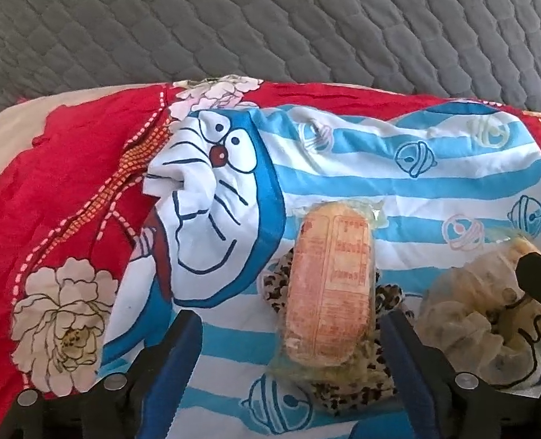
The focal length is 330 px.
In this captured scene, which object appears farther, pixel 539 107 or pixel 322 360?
pixel 539 107

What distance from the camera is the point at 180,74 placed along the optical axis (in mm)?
437

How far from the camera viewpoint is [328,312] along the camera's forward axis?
13.4 centimetres

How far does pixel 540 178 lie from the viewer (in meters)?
0.202

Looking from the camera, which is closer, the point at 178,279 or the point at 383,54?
the point at 178,279

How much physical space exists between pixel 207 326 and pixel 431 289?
130 millimetres

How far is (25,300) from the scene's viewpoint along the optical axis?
17.1cm

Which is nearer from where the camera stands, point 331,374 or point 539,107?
point 331,374

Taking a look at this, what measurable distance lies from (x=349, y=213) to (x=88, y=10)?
1.588 feet

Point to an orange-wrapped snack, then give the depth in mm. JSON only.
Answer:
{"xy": [330, 286], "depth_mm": 142}

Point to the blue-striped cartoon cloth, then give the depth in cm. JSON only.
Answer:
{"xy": [353, 164], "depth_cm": 25.4}

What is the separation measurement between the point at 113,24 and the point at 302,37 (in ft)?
0.919

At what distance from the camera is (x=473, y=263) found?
0.153 m

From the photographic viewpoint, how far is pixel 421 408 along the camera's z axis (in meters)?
0.069

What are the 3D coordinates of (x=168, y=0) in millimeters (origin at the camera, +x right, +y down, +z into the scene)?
(-148, -305, 368)

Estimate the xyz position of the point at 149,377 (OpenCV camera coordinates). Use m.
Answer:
(-0.033, 0.041, 0.076)

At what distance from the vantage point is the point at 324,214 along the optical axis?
16.8 centimetres

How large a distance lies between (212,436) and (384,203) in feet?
0.645

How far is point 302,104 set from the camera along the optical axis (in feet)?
1.122
